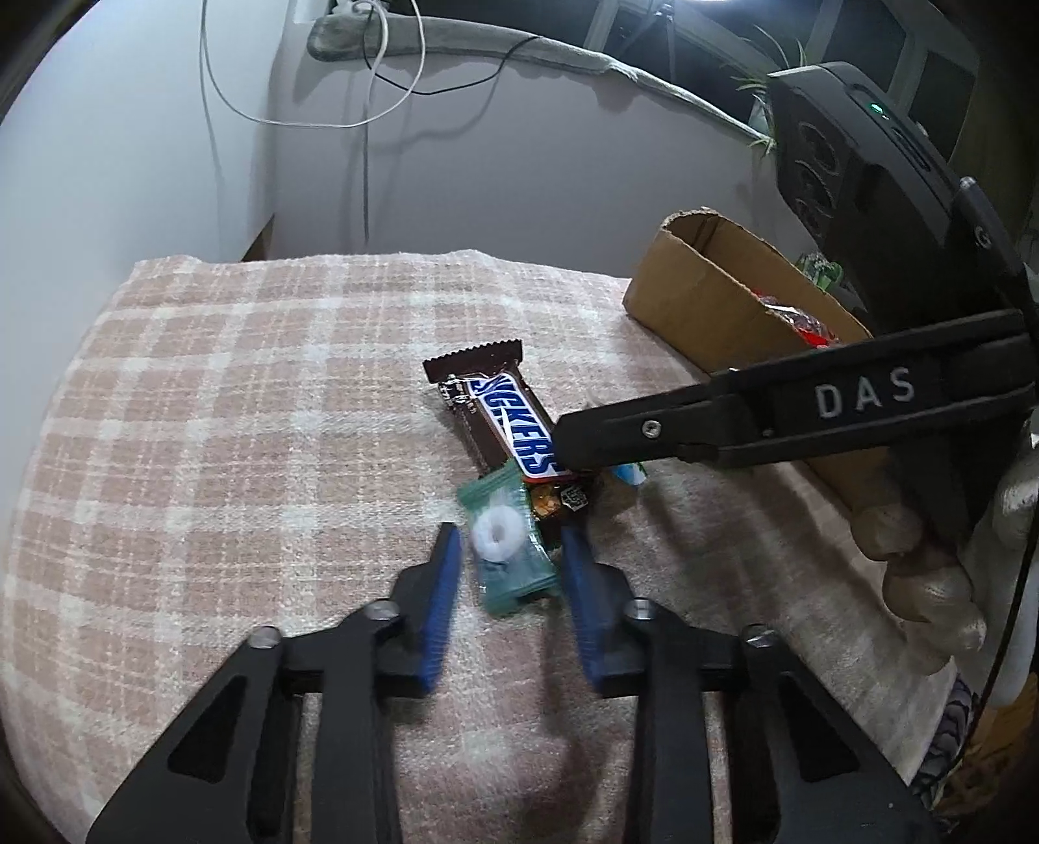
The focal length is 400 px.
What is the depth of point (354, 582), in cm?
10.7
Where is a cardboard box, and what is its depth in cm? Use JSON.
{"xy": [694, 280], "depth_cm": 18.8}
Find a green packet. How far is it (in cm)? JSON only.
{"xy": [513, 567], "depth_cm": 11.4}
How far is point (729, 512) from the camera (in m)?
0.160
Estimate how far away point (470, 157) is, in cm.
49.4
